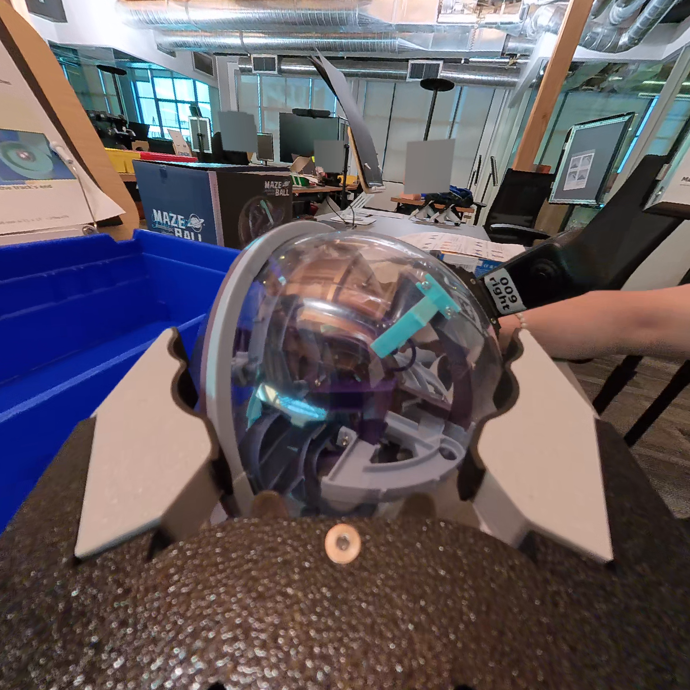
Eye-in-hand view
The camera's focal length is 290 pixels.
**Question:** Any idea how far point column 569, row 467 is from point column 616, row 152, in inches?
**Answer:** approximately 66.8 in

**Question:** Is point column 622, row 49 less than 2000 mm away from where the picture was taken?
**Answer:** no

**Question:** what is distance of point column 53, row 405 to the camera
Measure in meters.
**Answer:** approximately 0.105 m

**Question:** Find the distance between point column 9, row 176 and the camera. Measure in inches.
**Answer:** approximately 9.8 in

